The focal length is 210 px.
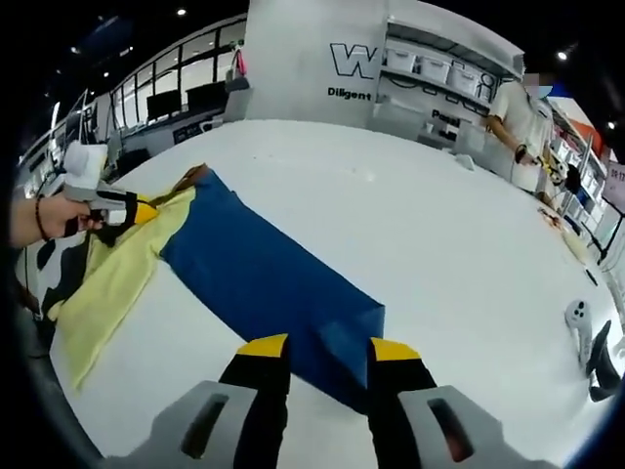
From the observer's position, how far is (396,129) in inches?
58.43

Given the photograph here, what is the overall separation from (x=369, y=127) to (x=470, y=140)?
1.002m

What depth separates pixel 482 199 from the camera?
1.390ft

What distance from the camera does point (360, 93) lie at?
6.352ft

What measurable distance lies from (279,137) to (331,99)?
6.684 ft

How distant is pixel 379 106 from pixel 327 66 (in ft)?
3.343

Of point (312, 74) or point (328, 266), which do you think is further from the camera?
point (312, 74)

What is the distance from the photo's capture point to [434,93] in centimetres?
168.5

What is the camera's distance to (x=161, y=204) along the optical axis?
0.266 m

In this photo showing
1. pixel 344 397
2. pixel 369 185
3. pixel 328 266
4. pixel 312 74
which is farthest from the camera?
pixel 312 74

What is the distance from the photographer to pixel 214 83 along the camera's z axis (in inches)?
86.93

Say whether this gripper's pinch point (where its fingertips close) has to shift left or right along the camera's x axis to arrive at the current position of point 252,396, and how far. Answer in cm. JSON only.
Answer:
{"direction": "left", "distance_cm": 3.6}

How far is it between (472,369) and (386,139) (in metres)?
0.824

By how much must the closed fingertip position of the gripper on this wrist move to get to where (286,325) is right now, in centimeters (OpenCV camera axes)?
(-4.2, 1.1, 3.0)

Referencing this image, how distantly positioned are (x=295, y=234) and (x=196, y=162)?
0.388 m

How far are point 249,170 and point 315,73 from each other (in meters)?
2.397

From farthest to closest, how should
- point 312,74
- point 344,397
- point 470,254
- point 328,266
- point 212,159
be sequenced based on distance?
point 312,74, point 212,159, point 470,254, point 328,266, point 344,397

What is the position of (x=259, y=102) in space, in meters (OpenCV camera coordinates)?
(-0.846, -1.853, 2.114)

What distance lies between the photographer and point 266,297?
0.576ft

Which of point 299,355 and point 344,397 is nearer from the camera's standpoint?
point 344,397

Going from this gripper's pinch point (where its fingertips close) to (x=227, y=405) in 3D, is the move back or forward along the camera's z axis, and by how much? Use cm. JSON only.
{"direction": "back", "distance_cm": 8.2}

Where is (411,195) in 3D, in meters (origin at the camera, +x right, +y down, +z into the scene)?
(0.165, -0.093, 0.360)

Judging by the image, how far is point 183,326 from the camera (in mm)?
142

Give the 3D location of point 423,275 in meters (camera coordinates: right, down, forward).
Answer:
(0.114, 0.035, 0.217)

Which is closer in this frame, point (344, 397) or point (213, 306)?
point (344, 397)

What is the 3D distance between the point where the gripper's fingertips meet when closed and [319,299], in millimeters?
53

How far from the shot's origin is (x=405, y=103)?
6.157 ft
